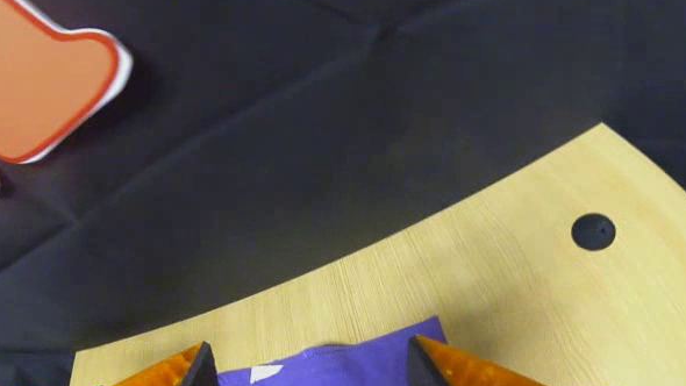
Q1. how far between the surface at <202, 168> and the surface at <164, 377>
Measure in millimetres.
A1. 223

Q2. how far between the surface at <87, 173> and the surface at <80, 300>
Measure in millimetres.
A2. 294

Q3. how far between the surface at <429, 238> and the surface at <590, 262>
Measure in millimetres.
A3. 215

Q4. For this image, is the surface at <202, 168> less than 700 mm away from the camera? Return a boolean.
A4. True

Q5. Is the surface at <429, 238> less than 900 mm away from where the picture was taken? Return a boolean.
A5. True

